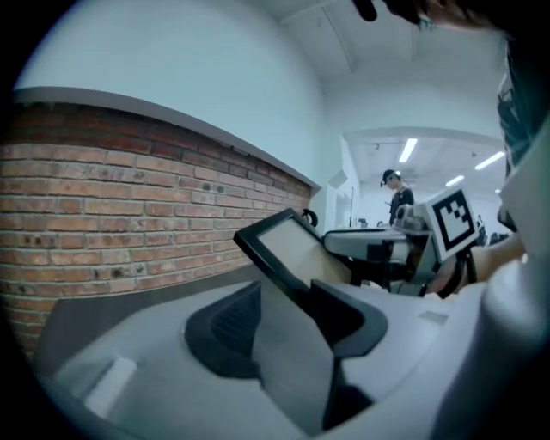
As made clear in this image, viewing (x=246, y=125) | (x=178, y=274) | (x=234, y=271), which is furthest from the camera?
(x=234, y=271)

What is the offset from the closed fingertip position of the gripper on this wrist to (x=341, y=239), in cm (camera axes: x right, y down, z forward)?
(7.1, -2.6, 4.9)

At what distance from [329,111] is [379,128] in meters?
0.67

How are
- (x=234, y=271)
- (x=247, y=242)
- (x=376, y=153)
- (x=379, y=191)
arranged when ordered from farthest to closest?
(x=379, y=191) → (x=376, y=153) → (x=234, y=271) → (x=247, y=242)

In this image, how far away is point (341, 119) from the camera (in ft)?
4.14

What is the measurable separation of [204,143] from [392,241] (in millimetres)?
717

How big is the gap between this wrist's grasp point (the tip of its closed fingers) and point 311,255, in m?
0.05

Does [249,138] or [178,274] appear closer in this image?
[178,274]

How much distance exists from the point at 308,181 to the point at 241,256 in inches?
34.15

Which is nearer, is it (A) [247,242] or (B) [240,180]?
(A) [247,242]

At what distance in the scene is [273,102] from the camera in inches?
25.57

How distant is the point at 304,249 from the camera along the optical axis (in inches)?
5.92

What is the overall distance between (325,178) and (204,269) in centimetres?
134.3

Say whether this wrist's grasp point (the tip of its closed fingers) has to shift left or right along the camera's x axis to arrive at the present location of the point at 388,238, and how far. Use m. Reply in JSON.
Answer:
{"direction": "right", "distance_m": 0.112}

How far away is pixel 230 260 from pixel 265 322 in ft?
1.38

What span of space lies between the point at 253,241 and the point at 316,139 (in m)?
1.40

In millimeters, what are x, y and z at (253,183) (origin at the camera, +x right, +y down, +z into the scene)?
(-169, -216, 771)

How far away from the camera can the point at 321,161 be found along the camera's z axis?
1.32 meters

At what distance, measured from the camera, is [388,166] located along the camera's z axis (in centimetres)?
362.7

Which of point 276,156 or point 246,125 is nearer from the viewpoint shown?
point 246,125

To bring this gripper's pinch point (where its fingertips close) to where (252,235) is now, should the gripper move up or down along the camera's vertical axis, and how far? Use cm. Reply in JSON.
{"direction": "up", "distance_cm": 3.7}

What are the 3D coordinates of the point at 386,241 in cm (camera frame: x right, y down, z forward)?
(11.8, 2.6, 12.1)

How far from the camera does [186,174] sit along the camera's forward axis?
1.530ft

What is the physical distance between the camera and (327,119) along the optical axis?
4.401 ft

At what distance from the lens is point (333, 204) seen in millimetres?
1524

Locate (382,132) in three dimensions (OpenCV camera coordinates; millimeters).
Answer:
(1170, -987, 1093)

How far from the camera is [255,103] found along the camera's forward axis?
546mm
